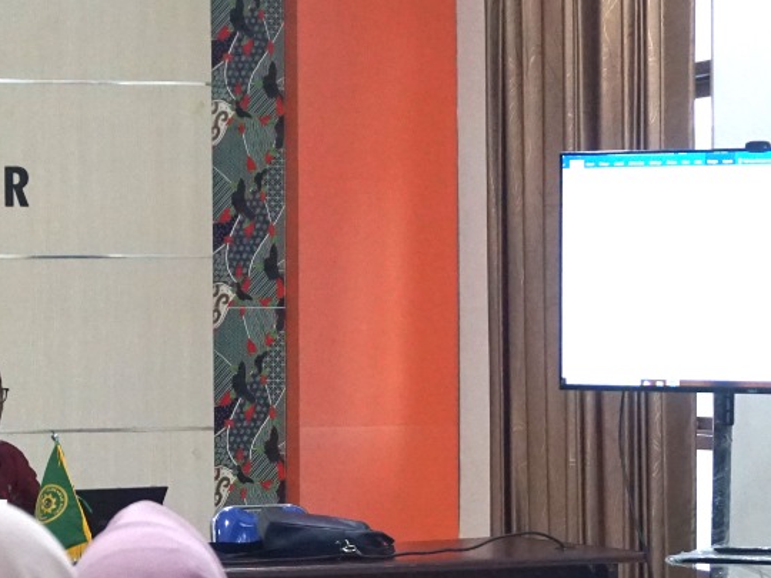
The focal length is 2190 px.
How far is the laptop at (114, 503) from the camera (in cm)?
561.3
